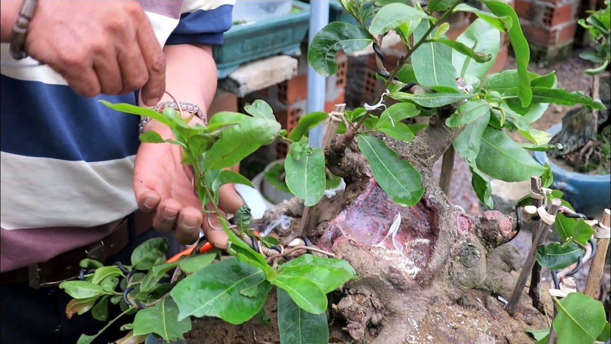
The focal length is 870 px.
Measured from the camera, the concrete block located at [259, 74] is 193.3 cm away.
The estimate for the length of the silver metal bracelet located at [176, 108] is 7.4 cm.
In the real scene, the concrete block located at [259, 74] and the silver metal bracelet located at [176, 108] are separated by 90.4 cm, point to point.
